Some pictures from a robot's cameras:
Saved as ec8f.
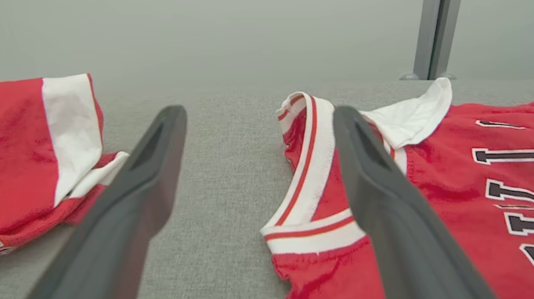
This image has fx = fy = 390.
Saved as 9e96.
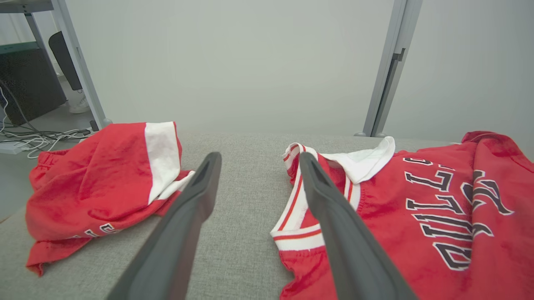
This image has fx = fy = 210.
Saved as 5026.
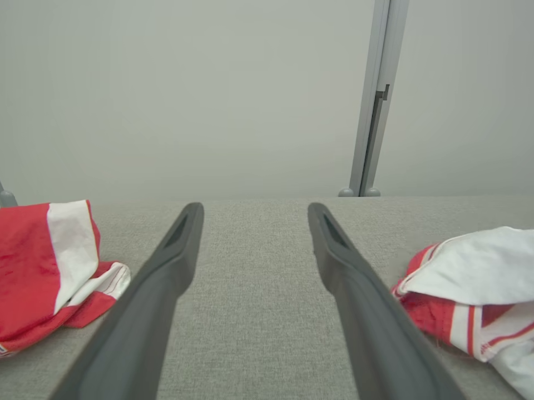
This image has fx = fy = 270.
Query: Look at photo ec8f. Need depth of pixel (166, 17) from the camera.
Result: 70.1 cm
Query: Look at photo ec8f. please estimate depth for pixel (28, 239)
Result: 24.1 cm
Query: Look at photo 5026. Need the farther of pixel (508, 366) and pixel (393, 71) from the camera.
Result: pixel (393, 71)
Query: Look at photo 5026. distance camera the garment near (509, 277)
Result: 19.4 cm
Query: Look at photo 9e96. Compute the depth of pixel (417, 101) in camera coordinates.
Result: 61.3 cm
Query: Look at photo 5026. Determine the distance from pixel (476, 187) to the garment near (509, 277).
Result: 66.2 cm
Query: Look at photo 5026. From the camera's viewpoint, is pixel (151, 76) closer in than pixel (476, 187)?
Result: yes
